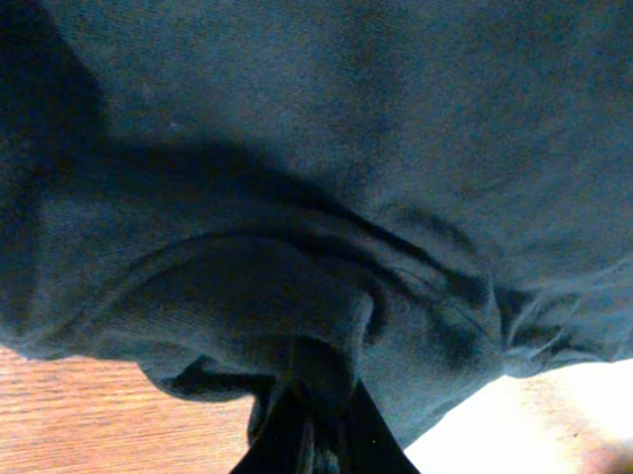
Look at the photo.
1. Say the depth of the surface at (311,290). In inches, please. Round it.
4 in.
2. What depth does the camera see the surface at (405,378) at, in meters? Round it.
0.14 m.
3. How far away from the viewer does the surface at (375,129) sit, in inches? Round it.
4 in.
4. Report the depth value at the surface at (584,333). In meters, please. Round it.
0.19 m.
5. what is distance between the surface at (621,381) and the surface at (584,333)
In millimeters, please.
88 mm.
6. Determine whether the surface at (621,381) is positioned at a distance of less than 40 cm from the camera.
Yes.
